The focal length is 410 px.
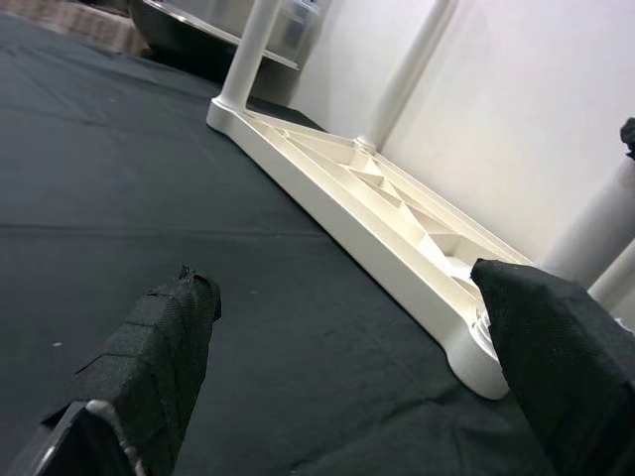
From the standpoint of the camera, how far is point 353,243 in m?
0.44

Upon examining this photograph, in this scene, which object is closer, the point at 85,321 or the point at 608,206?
the point at 85,321

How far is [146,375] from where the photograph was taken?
6.4 cm

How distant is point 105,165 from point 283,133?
0.33m

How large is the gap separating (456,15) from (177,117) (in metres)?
0.58

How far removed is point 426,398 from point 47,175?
335 mm

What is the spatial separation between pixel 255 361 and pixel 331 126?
2.658ft

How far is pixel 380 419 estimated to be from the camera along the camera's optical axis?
25.4 centimetres

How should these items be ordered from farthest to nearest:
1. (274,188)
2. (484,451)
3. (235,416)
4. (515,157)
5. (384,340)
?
1. (515,157)
2. (274,188)
3. (384,340)
4. (484,451)
5. (235,416)

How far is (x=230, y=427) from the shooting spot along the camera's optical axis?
20.2cm

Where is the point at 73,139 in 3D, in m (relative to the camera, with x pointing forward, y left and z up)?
(0.382, 0.239, 0.092)

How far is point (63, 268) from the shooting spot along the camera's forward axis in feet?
0.79

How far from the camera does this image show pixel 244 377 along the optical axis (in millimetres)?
233

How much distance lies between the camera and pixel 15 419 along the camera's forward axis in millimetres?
163

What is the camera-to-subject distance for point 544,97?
676 mm

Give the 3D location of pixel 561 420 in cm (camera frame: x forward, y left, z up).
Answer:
(7.2, -4.2, -3.3)

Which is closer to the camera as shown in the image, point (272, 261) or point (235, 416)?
point (235, 416)

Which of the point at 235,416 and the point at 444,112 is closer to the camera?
the point at 235,416

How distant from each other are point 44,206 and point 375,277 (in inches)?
11.54

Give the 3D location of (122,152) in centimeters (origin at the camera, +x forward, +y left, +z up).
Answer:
(40.5, 20.4, 8.4)

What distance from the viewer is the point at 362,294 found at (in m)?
0.39

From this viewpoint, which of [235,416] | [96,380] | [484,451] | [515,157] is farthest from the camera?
[515,157]

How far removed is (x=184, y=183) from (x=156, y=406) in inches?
14.57
